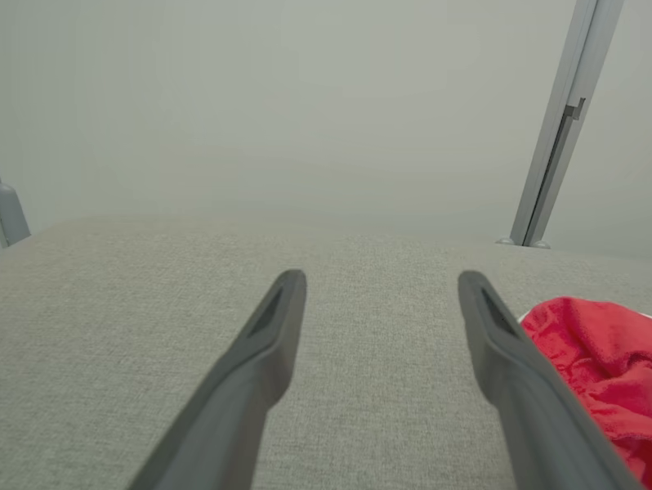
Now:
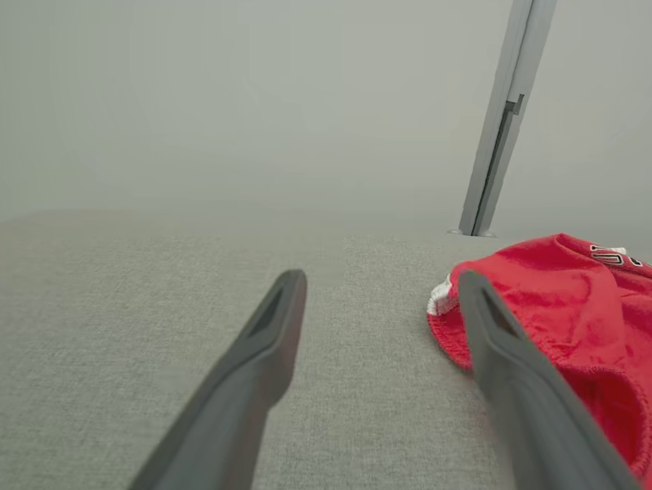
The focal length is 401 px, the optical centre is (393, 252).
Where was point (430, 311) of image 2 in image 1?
hidden
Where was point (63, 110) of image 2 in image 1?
[124, 115]
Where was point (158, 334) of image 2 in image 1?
[221, 344]
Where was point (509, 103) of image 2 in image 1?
[568, 107]
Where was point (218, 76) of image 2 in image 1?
[273, 82]
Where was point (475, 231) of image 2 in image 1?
[526, 240]
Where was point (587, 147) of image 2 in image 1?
[651, 154]
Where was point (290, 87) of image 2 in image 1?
[343, 93]
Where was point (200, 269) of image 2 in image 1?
[260, 277]
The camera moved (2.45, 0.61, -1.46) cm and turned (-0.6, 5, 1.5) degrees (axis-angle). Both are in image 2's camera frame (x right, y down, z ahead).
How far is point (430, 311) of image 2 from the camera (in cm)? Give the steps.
In image 1: hidden, so can't triangulate
Estimated depth ≈ 28.9 cm
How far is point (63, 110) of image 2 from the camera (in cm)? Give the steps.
In image 1: (124, 115)
Lens distortion: too large to triangulate
Estimated depth ≈ 66.4 cm
